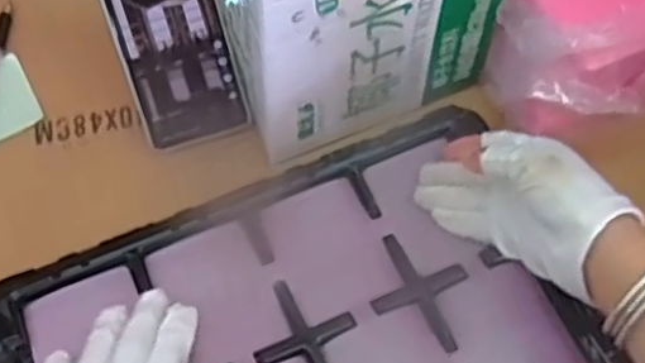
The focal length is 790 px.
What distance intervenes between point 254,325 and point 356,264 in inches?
3.11

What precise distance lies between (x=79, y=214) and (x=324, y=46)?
22.6 centimetres

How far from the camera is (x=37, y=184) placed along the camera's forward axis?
0.588 meters

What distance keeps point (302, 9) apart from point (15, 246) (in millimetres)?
271

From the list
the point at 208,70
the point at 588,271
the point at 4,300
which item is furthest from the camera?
the point at 208,70

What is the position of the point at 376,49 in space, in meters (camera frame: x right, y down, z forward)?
(0.037, -0.090, 0.534)

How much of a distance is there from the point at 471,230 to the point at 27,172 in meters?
0.327

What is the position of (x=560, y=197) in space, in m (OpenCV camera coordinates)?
(0.138, 0.009, 0.465)

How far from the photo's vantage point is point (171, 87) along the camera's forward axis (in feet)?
1.886

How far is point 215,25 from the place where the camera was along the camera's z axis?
56.4 cm

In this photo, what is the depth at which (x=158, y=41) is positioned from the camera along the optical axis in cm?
55.9

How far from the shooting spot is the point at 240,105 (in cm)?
59.0

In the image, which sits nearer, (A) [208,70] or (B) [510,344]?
(B) [510,344]

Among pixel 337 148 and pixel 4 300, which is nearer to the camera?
pixel 4 300

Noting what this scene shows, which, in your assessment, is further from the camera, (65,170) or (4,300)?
(65,170)

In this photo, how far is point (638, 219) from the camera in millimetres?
461

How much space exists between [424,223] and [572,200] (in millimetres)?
122

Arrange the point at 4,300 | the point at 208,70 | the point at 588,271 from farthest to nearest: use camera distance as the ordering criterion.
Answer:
1. the point at 208,70
2. the point at 4,300
3. the point at 588,271

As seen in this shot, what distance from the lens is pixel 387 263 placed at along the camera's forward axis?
0.548 m

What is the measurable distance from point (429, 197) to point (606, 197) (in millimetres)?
132

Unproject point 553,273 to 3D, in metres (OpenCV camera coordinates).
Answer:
(0.138, 0.054, 0.486)

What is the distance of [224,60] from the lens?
576 mm

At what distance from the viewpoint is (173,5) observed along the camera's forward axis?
1.811 feet
